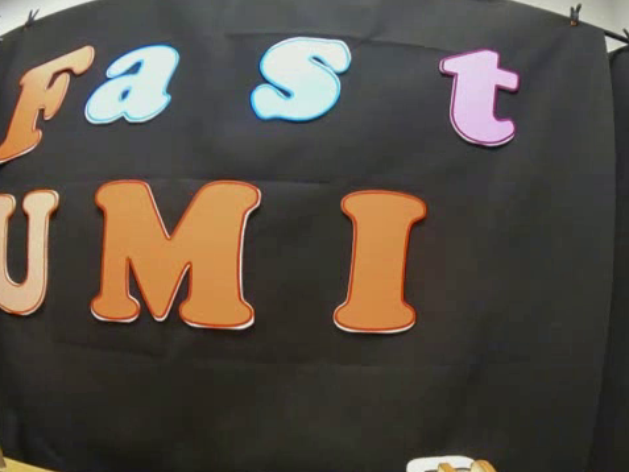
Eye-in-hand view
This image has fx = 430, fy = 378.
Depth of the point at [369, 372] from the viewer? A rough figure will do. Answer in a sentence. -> It's 74 centimeters away.
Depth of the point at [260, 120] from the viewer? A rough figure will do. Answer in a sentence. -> It's 79 centimeters away.
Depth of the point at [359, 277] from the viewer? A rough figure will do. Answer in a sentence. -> It's 76 centimeters away.
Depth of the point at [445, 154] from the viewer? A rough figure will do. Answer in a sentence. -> It's 77 centimeters away.
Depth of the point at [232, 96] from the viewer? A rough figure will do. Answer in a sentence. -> It's 79 centimeters away.
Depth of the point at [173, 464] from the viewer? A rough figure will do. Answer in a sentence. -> It's 75 centimeters away.
